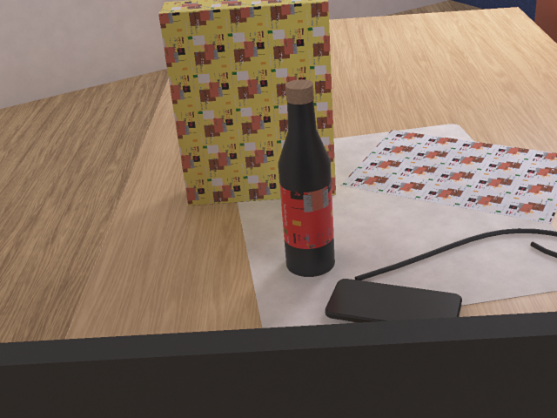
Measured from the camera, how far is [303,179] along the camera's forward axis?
817mm

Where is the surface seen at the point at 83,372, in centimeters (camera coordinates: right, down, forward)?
(-10.9, 9.1, 41.4)

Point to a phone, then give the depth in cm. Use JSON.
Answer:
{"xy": [389, 302], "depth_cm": 81.4}

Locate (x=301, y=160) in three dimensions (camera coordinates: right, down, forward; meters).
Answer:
(0.025, -0.053, 0.811)

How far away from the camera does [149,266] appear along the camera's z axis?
92.9cm

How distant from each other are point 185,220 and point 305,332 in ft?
2.046

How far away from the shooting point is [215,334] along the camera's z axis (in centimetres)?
42.1

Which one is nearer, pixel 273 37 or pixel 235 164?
pixel 273 37

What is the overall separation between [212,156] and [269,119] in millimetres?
95

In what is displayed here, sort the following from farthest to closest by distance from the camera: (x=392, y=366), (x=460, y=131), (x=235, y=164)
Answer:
(x=460, y=131)
(x=235, y=164)
(x=392, y=366)

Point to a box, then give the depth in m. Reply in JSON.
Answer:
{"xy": [243, 90], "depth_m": 0.971}

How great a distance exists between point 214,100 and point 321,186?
0.233m

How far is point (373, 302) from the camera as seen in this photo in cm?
81.6

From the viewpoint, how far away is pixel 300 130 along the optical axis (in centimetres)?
80.3

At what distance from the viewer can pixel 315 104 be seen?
98.2 cm

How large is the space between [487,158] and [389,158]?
0.148m

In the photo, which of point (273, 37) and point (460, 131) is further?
point (460, 131)

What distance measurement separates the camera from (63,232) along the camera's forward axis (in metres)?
2.578

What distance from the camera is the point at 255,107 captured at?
983 millimetres
